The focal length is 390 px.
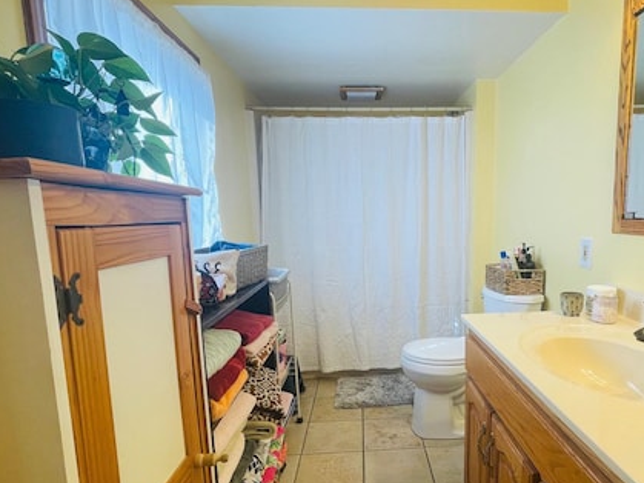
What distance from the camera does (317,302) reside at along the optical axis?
2817 millimetres

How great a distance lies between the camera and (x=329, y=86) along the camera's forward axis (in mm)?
2688

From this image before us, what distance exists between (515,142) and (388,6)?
1053mm

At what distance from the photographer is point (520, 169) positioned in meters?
2.10

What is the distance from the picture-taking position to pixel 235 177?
2.52 metres

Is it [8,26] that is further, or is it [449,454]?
[449,454]

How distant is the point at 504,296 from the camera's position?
1842 millimetres

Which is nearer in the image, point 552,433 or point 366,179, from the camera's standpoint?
point 552,433

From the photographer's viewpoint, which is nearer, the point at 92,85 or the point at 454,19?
the point at 92,85

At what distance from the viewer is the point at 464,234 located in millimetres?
2645

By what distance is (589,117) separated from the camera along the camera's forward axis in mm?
1438

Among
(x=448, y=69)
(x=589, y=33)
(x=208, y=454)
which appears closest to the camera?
(x=208, y=454)

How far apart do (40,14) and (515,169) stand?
2090 millimetres

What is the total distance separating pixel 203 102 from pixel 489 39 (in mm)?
1402

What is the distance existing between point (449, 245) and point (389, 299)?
58 cm

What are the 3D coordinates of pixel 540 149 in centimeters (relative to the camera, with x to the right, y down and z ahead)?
(111, -46, 185)

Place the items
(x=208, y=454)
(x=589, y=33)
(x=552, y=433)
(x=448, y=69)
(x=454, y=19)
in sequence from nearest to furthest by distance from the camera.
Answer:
(x=552, y=433) < (x=208, y=454) < (x=589, y=33) < (x=454, y=19) < (x=448, y=69)

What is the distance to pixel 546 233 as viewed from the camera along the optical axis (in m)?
1.78

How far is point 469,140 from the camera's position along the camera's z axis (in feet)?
8.46

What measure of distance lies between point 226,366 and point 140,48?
111 centimetres

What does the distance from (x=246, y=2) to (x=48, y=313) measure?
5.33 feet

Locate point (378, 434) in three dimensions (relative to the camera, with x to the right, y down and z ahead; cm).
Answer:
(33, 109, 209)

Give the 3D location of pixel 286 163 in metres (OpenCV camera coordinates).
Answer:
(-0.20, -0.51, 2.77)
